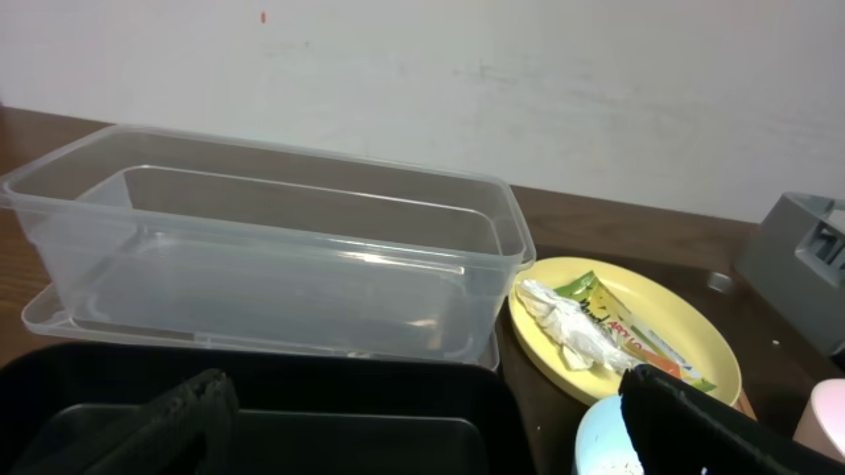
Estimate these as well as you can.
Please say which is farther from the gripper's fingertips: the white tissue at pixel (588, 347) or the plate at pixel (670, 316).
The plate

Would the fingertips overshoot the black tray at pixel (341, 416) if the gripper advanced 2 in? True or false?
False

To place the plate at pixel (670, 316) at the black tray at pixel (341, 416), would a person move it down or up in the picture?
Down

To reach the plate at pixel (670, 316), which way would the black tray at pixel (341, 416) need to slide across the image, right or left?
Right

